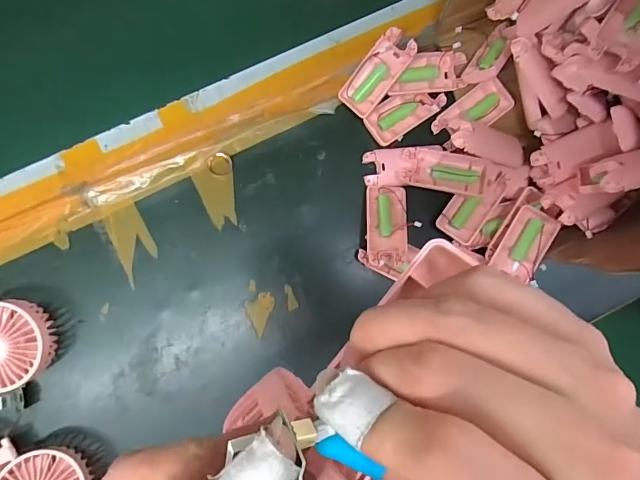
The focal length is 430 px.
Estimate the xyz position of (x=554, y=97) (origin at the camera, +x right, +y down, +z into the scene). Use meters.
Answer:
(0.242, -0.147, 0.438)

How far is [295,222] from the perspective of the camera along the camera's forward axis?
49.9 centimetres

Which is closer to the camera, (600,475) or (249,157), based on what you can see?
(600,475)

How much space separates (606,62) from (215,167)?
1.295 ft

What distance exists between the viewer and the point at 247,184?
1.618ft

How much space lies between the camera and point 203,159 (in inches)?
19.15

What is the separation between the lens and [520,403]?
0.108 meters

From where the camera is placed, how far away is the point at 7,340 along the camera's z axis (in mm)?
431

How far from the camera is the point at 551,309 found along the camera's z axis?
12.8 cm

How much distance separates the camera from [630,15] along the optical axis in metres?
0.361

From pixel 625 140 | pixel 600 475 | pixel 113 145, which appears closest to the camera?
pixel 600 475

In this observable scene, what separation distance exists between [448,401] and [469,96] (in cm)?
46.5

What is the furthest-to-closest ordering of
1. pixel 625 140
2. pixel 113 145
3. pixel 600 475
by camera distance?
pixel 113 145 → pixel 625 140 → pixel 600 475

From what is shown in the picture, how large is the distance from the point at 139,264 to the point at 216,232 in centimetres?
9.2

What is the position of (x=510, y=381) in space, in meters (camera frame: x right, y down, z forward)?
(0.050, 0.037, 0.112)

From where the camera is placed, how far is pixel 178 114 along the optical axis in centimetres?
46.5

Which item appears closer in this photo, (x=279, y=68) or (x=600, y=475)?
(x=600, y=475)

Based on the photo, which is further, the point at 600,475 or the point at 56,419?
the point at 56,419

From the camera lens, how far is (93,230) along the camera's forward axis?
478 millimetres

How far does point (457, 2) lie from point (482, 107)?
0.383ft

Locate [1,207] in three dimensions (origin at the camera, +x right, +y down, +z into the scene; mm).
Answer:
(-331, -34, 454)

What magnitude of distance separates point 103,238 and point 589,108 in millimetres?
528

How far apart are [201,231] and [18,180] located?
7.58 inches
